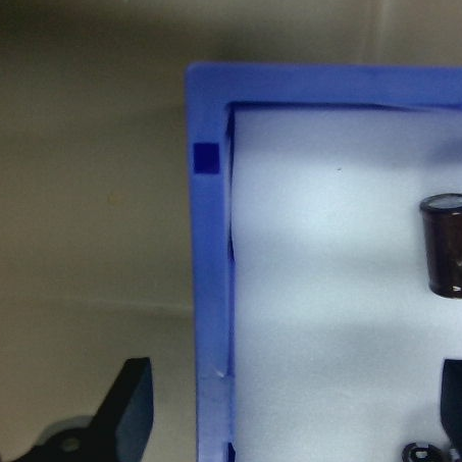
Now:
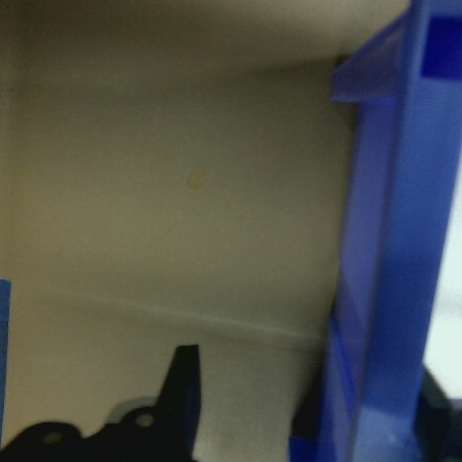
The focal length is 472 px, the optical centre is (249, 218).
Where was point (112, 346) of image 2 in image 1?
[60, 332]
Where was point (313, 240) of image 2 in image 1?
hidden
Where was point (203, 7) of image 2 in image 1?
[101, 71]
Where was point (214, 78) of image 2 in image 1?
[116, 123]
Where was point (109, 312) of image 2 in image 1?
[54, 306]
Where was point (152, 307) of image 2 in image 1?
[88, 299]
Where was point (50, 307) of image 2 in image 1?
[7, 307]
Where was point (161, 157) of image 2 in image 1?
[82, 185]
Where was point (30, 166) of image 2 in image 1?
out of view
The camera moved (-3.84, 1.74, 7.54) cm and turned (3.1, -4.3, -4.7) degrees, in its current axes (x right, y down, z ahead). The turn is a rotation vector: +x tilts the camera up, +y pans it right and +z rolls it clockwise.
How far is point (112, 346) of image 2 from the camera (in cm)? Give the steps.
Same point in image 1: (60, 332)
Lens distortion: small
Without the rotation = (60, 332) rotated by (-3.1, 4.3, 4.7) degrees = (88, 342)
Shift in x = 88 − 112 = -24 px
Pixels from centre = 88 − 249 = -161 px
Depth = (focal length × move right − pixels from centre × move ahead) / shift = (472 × (-3.84) − (-161) × 7.54) / (-24) = (-1812.48 − (-1213.94)) / (-24) = -598.54 / (-24) = 24.9 cm
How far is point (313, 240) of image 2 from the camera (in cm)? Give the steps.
Same point in image 1: hidden, so can't triangulate
Depth by eye ≈ 23.0 cm
